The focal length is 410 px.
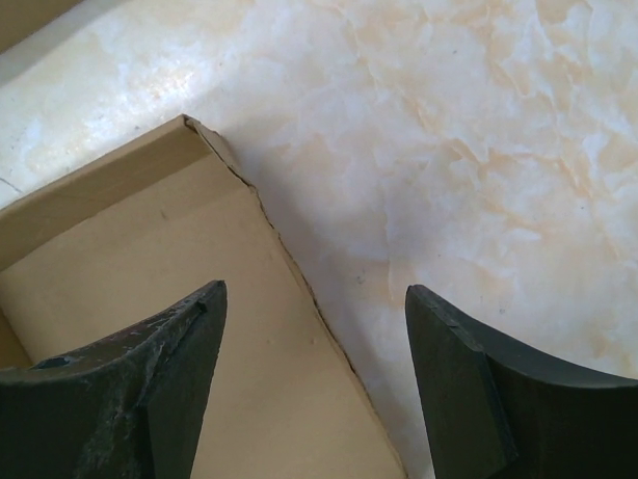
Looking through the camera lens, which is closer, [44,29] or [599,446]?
[599,446]

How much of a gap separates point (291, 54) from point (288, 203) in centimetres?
8.8

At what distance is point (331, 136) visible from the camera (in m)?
0.243

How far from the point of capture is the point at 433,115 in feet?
0.787

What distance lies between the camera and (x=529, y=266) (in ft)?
0.801

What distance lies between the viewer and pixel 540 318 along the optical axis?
24.6 centimetres

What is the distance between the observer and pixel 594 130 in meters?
0.236

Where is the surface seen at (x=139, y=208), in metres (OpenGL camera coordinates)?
(-0.111, 0.019, -0.251)

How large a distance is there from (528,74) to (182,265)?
237 millimetres

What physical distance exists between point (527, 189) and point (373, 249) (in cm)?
9.8

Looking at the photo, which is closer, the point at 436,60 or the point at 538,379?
the point at 538,379

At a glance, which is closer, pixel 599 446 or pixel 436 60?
pixel 599 446

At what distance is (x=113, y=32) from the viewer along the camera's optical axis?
24.4 centimetres

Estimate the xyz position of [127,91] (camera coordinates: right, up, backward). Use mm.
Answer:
(-117, 90, -247)

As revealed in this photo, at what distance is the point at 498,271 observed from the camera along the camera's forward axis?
0.804ft

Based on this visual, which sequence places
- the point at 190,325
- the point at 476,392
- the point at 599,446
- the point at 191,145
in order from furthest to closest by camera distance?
the point at 191,145, the point at 190,325, the point at 476,392, the point at 599,446

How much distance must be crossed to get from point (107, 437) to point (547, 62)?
274 millimetres

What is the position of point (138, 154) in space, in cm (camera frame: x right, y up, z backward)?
(-8.6, 4.1, -19.4)

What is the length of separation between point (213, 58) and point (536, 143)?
0.653ft

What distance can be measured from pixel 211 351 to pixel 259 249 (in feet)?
0.409

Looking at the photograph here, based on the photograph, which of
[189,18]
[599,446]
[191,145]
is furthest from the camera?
[189,18]

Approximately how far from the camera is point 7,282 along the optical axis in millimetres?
258

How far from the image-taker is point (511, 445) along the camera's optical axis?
0.223ft
